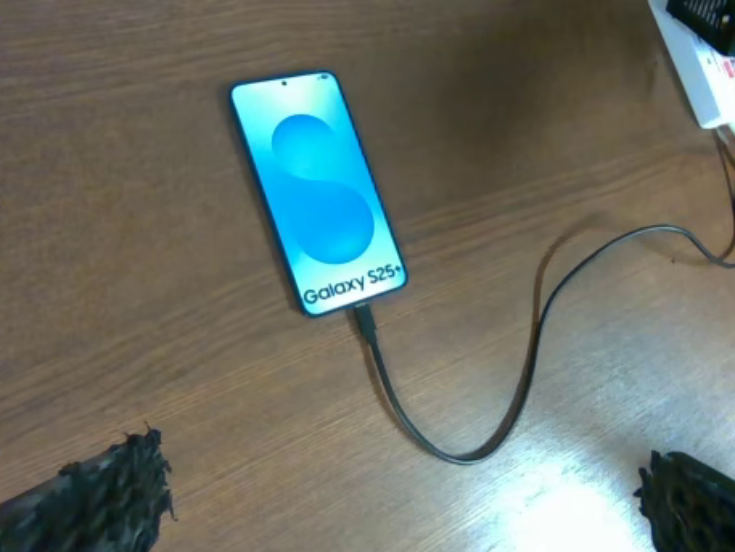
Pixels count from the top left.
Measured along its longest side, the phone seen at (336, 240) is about 16 centimetres.
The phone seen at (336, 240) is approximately 7 centimetres in width.
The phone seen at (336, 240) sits 34 centimetres from the camera.
